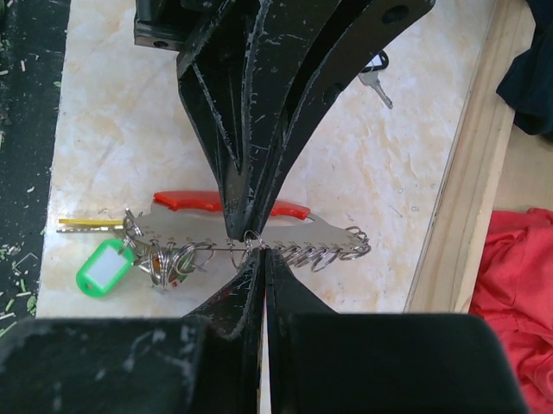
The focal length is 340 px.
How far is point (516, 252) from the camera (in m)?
0.30
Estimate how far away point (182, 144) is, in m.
0.25
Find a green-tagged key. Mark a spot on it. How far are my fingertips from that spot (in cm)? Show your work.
Where the fingertips would meet: pixel (267, 255), depth ≈ 14.9 cm
Green-tagged key: pixel (106, 266), depth ≈ 20.1 cm
Ahead = object depth - fingertip depth = 20.1 - 14.9 = 5.2 cm
Right of the fingertips ≈ -9.8 cm
Down from the fingertips ≈ 1.4 cm
Total distance = sqrt(ahead^2 + right^2 + down^2) = sqrt(5.2^2 + (-9.8)^2 + 1.4^2) = 11.2 cm
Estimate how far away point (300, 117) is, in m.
0.12
